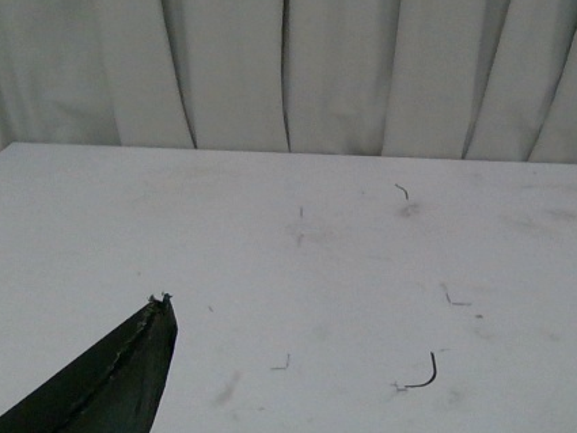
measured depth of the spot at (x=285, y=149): 70.5 cm
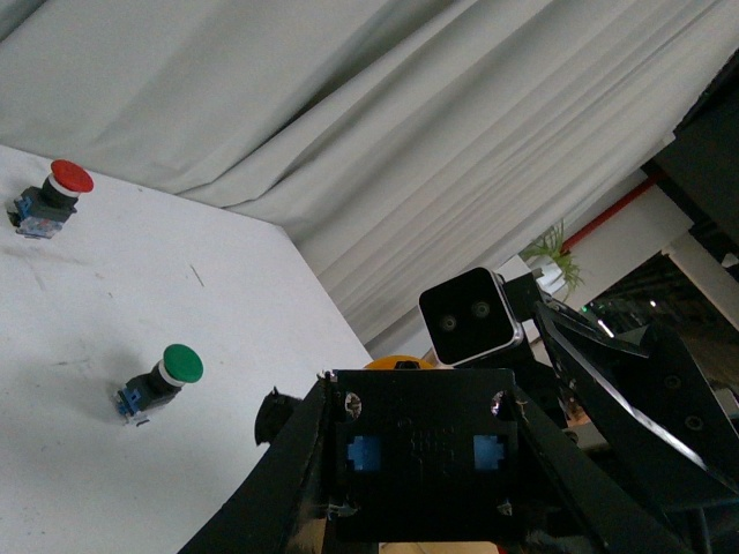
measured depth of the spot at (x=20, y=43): 39.5 cm
